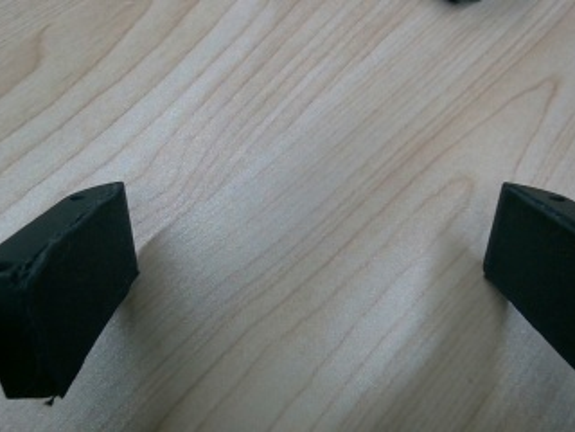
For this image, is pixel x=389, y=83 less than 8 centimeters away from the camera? No
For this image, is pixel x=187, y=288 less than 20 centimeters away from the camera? Yes
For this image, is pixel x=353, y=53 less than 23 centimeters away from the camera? Yes
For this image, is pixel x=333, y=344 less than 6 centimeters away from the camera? No
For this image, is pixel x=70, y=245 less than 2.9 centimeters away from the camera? No
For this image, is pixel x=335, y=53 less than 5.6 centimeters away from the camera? No
